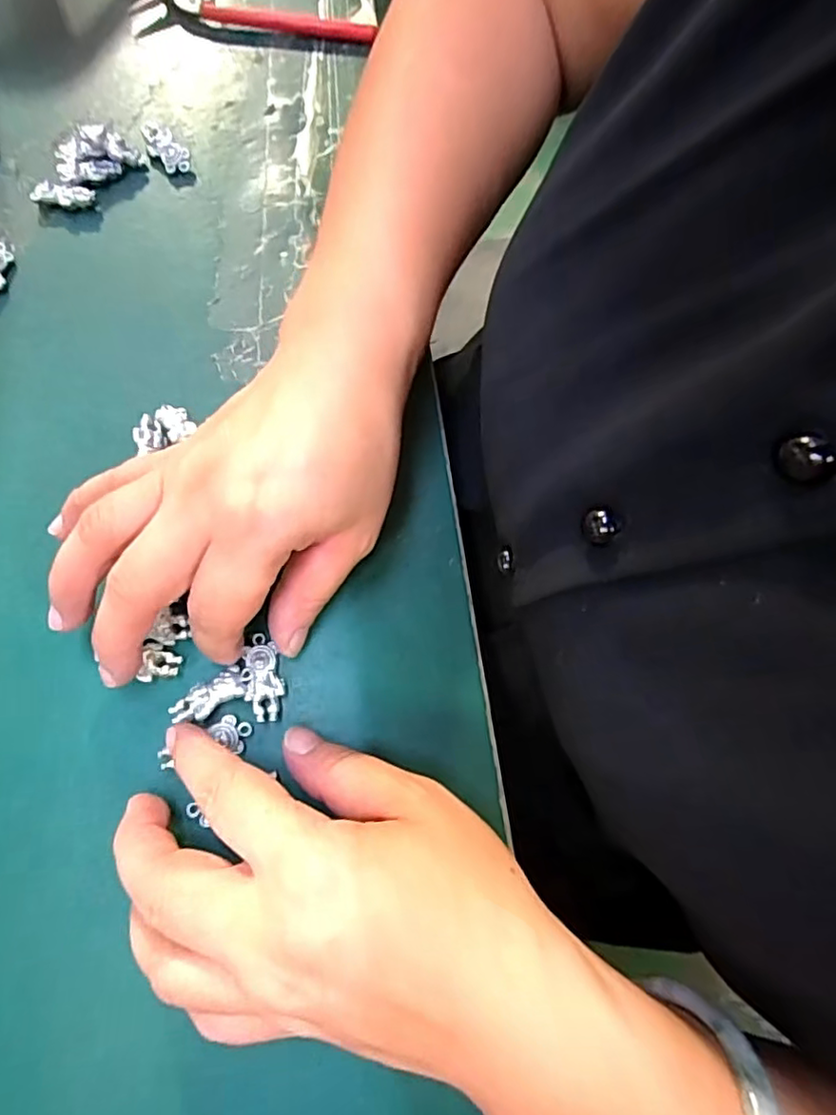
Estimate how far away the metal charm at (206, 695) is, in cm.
23.0
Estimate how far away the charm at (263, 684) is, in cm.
23.4
